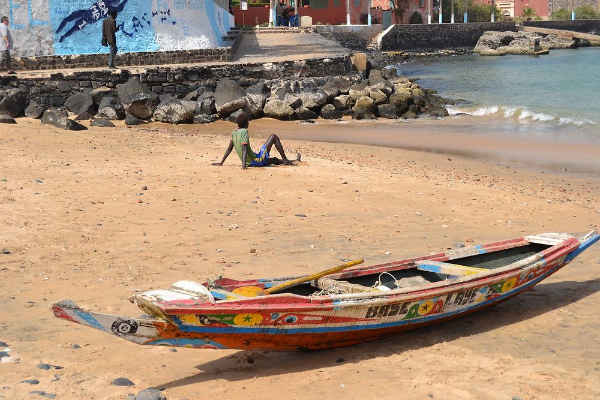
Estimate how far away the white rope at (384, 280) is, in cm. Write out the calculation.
Endpoints: (371, 286), (399, 286)
Real size ≈ 24.5 cm
Size in pixels = 399 - 371 = 28 px
Focal length ≈ 670 px
Distance = focal length × real size / size in pixels = 670 × 24.5 / 28 = 586.2 cm
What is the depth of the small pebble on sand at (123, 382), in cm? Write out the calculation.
Endpoints: (112, 383), (134, 383)
Real size ≈ 15.4 cm
Size in pixels = 134 - 112 = 22 px
Distance = focal length × real size / size in pixels = 670 × 15.4 / 22 = 469.0 cm
